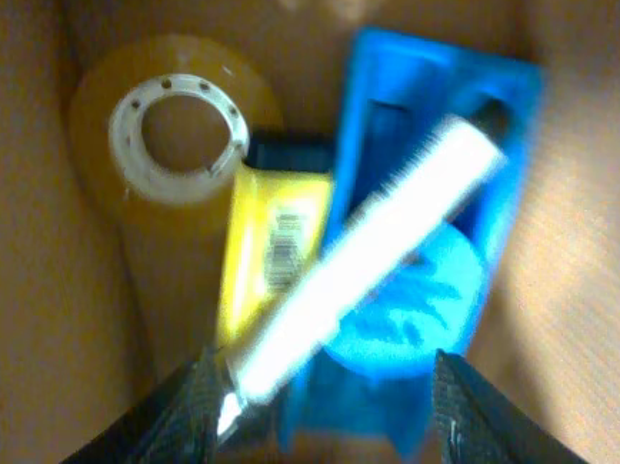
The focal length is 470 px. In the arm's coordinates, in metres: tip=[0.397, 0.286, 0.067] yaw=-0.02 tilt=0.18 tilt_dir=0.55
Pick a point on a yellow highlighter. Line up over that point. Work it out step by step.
Yellow highlighter: at (283, 177)
Where the gripper would land: (313, 308)
Offset right in the picture: about -0.007 m
Offset up in the picture: about 0.034 m
Picture right, in the arm's axes = (cos(yaw), sin(yaw)) = (cos(-0.02), sin(-0.02)) = (1.000, -0.020)
Picture up, in the arm's axes = (-sin(yaw), cos(yaw)) = (0.020, 1.000)
Move = offset right * picture right + offset up * picture up = -0.007 * (1.000, -0.020) + 0.034 * (0.020, 1.000) = (-0.006, 0.034) m
Goal = tip + move = (0.397, 0.286) + (-0.006, 0.034) = (0.391, 0.320) m
Length of the move = sqrt((-0.006)^2 + 0.034^2) = 0.035 m
Lined up to begin with (within 0.02 m)? 0.035 >= 0.02, so no
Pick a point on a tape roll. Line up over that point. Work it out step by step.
Tape roll: at (159, 199)
Where the gripper would land: (313, 308)
Offset right in the picture: about -0.041 m
Offset up in the picture: about 0.023 m
Picture right, in the arm's axes = (cos(yaw), sin(yaw)) = (cos(-0.02), sin(-0.02)) = (1.000, -0.020)
Picture up, in the arm's axes = (-sin(yaw), cos(yaw)) = (0.020, 1.000)
Move = offset right * picture right + offset up * picture up = -0.041 * (1.000, -0.020) + 0.023 * (0.020, 1.000) = (-0.041, 0.024) m
Goal = tip + move = (0.397, 0.286) + (-0.041, 0.024) = (0.356, 0.310) m
Length of the move = sqrt((-0.041)^2 + 0.024^2) = 0.048 m
Lined up to begin with (within 0.02 m)? 0.048 >= 0.02, so no
